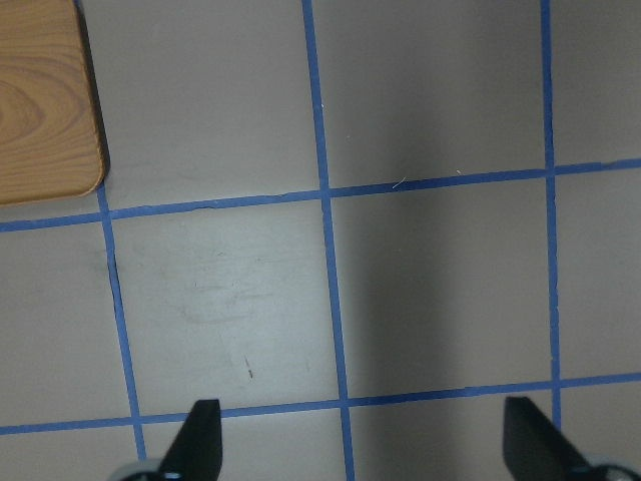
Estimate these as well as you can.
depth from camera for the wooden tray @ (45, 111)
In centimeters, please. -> I'd say 48.7 cm.
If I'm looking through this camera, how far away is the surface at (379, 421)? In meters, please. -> It's about 0.531 m away.
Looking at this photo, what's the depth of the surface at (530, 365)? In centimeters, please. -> I'd say 52.0 cm.
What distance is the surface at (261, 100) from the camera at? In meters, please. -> The surface at (261, 100) sits about 0.486 m away.
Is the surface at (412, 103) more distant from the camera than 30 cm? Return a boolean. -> true
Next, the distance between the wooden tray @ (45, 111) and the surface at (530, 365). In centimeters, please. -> Approximately 59.5 cm.
